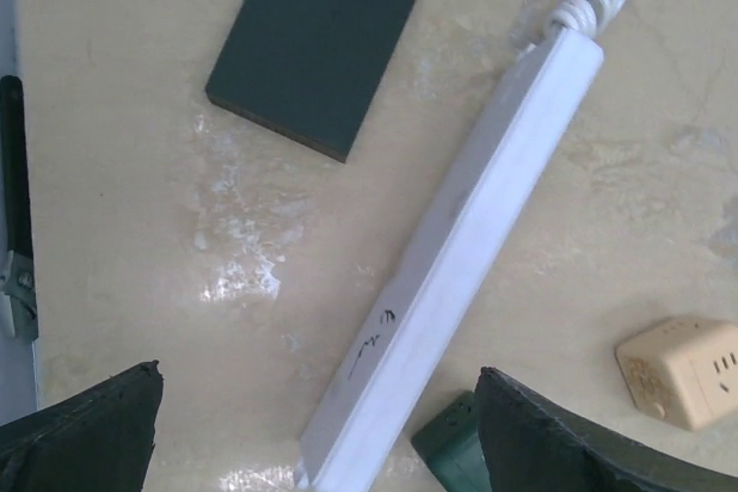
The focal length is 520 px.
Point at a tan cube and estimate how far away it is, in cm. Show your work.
Position in the image: (690, 370)
Opposite edges: (664, 320), (715, 421)
Size in pixels = √((715 − 664)² + (421 − 320)²) = 113 px
Real size ≈ 7.6 cm
Depth = focal length × real size ÷ size in pixels = 520 × 7.6 ÷ 113 = 35.0 cm
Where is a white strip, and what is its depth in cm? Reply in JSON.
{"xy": [453, 251], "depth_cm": 28.2}
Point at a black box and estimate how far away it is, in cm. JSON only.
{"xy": [309, 60], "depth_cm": 32.6}
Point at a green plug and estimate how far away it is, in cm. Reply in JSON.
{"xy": [453, 454], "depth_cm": 30.8}
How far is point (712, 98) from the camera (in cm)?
38.0
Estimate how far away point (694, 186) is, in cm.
38.0
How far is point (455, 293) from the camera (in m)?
0.283
